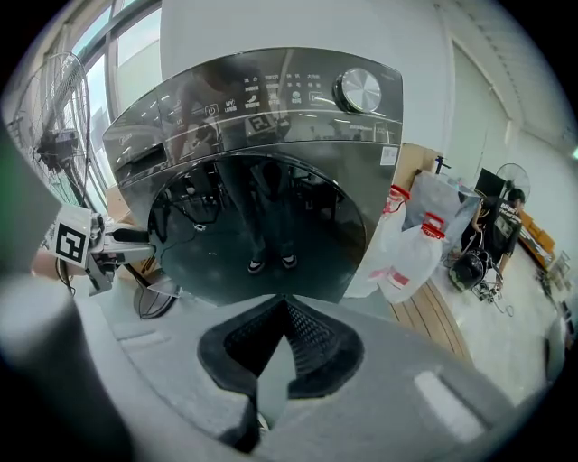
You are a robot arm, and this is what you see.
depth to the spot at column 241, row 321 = 2.6 inches.
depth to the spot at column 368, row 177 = 8.3 inches.
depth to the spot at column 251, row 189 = 8.2 inches.
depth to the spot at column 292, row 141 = 6.6 inches.
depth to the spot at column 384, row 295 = 24.1 inches.
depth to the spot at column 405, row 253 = 20.5 inches.
